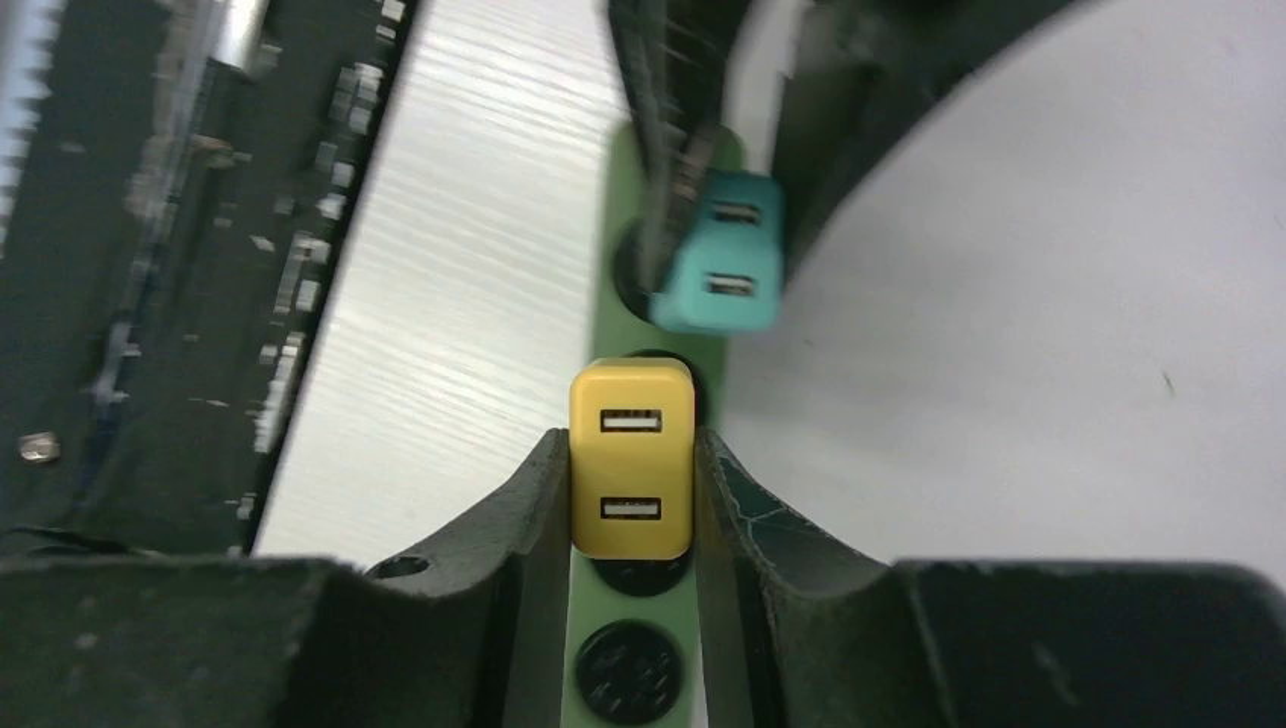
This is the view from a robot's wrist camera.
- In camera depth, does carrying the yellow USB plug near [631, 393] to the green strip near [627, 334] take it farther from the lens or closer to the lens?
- Farther
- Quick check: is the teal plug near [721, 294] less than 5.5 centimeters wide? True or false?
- True
